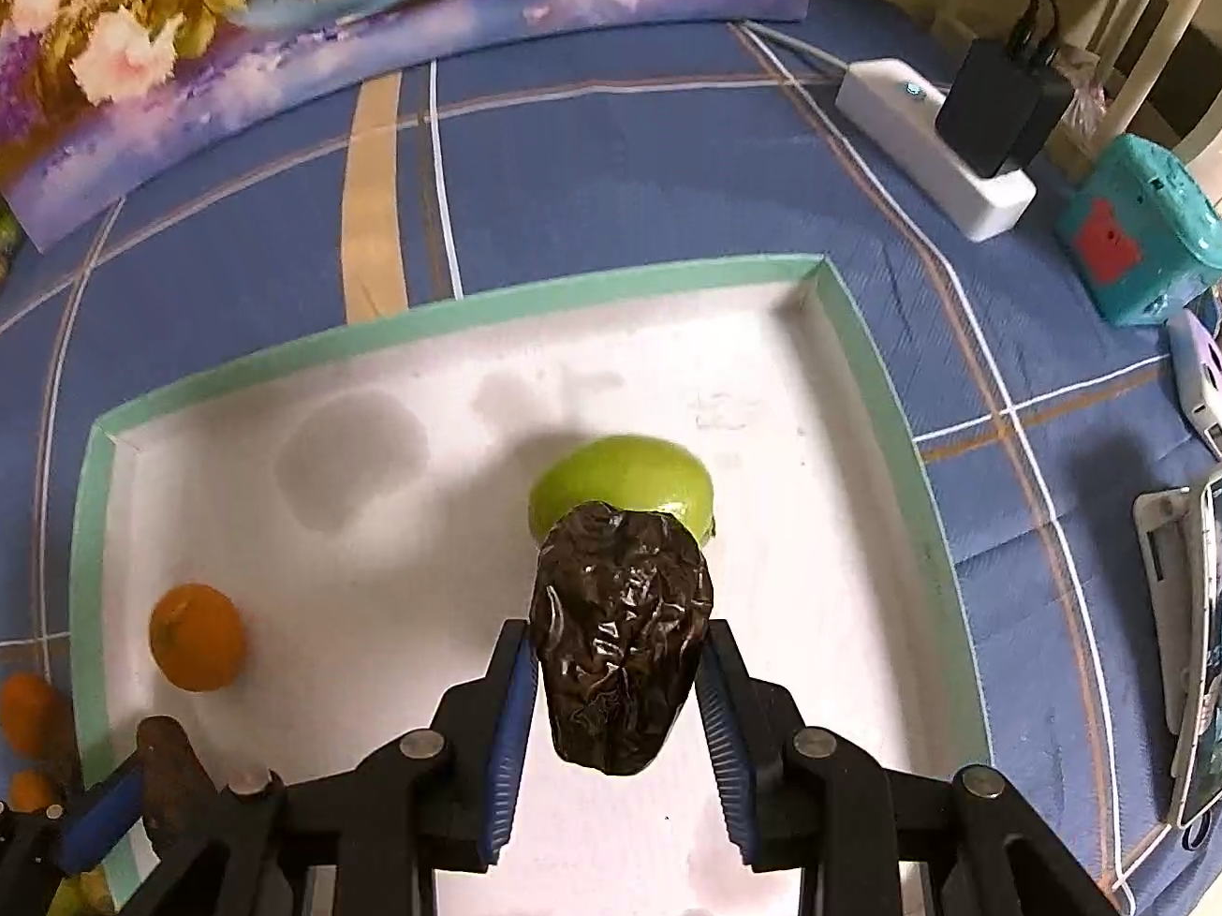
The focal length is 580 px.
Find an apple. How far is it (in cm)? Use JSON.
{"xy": [612, 473], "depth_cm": 14.2}
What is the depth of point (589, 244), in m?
0.204
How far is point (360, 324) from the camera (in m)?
0.166
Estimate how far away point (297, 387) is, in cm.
18.1
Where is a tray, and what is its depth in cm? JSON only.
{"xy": [463, 318], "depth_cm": 17.4}
